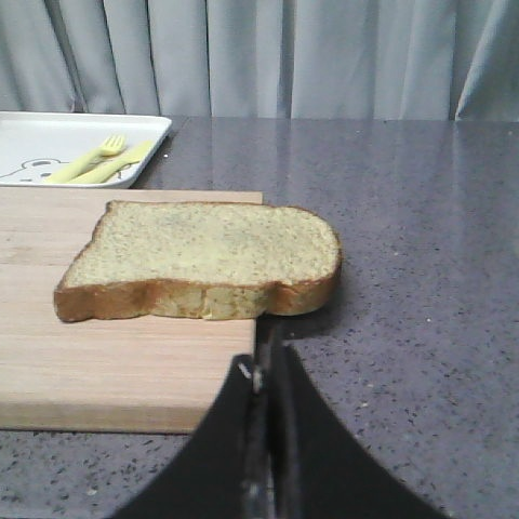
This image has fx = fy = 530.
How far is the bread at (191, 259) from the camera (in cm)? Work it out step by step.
Real size ~ 13.9 cm
Edge pixels: (73, 261), (341, 258)
Apparent size = sqrt((341 - 73)**2 + (261 - 258)**2) = 268 px
Distance = focal length * real size / apparent size = 530 * 13.9 / 268 = 27.5 cm
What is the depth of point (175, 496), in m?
0.065
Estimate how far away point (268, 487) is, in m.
0.097
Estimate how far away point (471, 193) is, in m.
0.476
